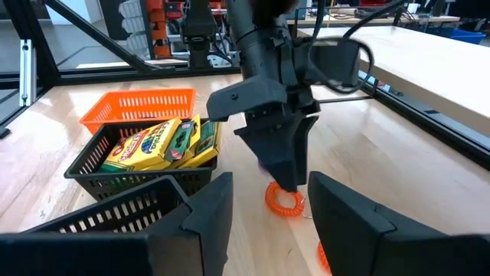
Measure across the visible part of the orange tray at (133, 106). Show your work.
Physical size ≈ 17.0 cm
Opposite edges: (85, 115), (194, 97)
Size in the image = √((194 - 85)² + (115 - 97)²) = 110 px
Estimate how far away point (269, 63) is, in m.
0.237
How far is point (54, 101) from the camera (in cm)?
52.6
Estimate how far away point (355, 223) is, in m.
0.068
